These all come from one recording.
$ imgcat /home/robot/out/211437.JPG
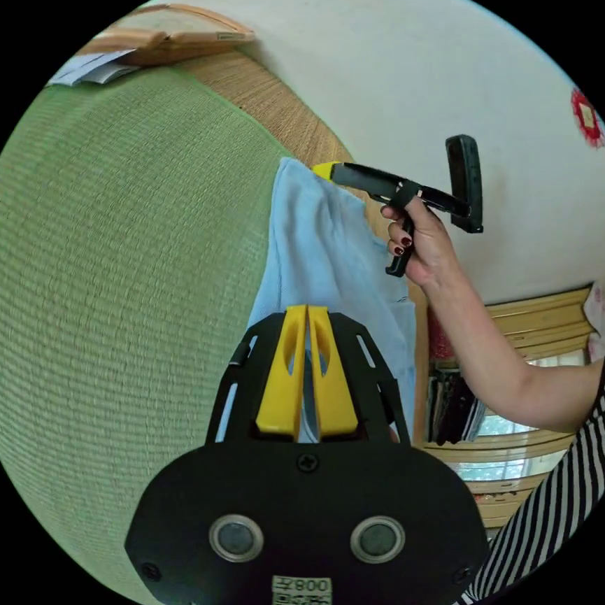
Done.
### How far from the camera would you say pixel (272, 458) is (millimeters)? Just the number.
45

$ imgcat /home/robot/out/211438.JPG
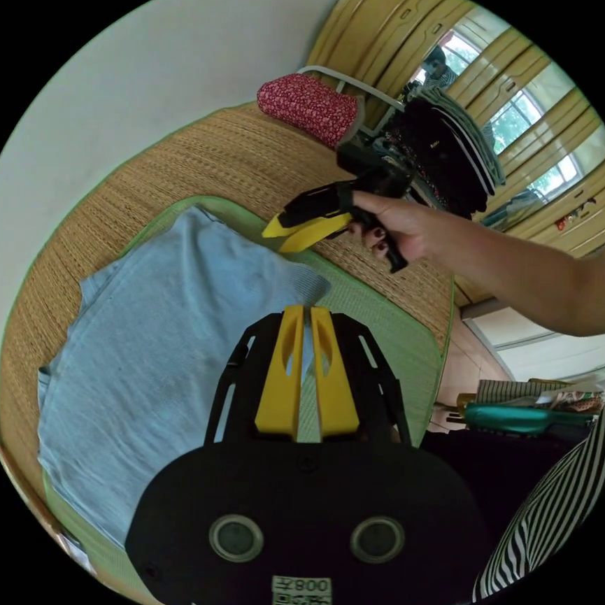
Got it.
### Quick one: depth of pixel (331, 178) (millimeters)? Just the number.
457

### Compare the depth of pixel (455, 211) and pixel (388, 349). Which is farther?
pixel (455, 211)

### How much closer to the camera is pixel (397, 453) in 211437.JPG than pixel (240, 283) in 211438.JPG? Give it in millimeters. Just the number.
251

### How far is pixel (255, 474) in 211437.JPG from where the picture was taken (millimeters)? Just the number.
41

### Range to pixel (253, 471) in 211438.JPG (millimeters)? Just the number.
41

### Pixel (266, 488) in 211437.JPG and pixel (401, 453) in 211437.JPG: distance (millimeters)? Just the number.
41

